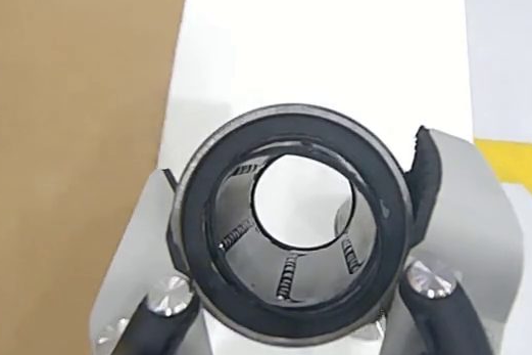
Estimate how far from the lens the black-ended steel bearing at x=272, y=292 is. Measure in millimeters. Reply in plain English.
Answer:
Maybe 100 millimetres.
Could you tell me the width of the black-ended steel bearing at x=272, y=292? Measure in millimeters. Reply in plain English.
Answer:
I'd put it at 48 millimetres.
